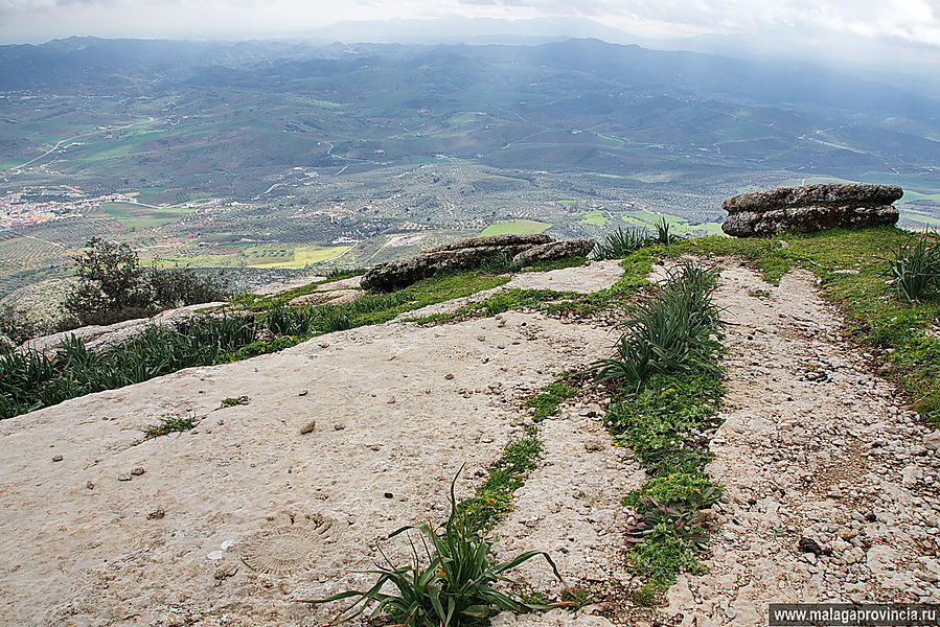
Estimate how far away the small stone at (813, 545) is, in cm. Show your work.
Opposite edges: (798, 542), (831, 551)
Actual span ≈ 27.5 cm
Apparent span = sqrt((831 - 798)^2 + (551 - 542)^2) = 34 px
Focal length ≈ 530 px
Distance from the camera = focal length * actual span / apparent span = 530 * 27.5 / 34 = 428.7 cm
